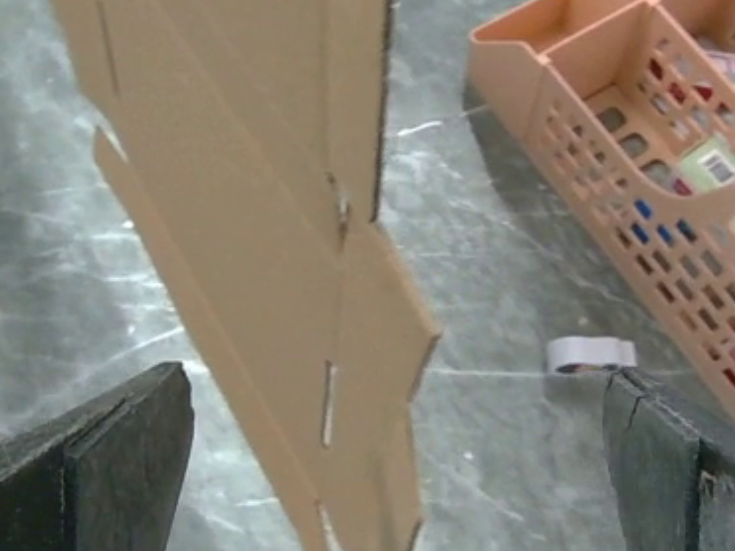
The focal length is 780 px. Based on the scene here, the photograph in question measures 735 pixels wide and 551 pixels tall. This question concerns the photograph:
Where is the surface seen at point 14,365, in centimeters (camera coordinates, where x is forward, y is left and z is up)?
(47.2, 20.7, -5.3)

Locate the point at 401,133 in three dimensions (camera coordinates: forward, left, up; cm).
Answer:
(51.9, -2.3, 9.4)

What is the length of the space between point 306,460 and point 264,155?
121 millimetres

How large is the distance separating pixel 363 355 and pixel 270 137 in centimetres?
5.7

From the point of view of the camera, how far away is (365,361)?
0.18 metres

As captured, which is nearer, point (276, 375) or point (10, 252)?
point (276, 375)

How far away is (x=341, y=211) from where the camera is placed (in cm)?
16.4

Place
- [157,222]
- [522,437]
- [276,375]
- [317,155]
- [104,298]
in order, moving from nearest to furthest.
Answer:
[317,155] → [276,375] → [157,222] → [522,437] → [104,298]

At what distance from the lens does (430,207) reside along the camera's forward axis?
499mm

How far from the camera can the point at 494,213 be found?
49.5 centimetres

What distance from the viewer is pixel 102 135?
406 millimetres

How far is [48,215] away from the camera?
50.8 cm

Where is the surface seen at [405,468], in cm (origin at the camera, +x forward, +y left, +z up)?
(16.6, -0.8, -4.1)

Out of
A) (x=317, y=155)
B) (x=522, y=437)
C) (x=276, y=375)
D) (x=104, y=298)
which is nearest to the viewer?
(x=317, y=155)

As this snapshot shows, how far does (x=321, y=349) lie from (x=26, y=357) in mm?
324

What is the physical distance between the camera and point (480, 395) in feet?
1.49

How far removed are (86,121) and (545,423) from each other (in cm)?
35.6

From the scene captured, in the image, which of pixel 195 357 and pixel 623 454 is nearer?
pixel 623 454

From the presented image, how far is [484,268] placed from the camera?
48.2cm

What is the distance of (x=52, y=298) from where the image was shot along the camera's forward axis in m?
0.49

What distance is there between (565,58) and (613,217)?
0.318 feet

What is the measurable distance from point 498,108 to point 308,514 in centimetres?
31.9
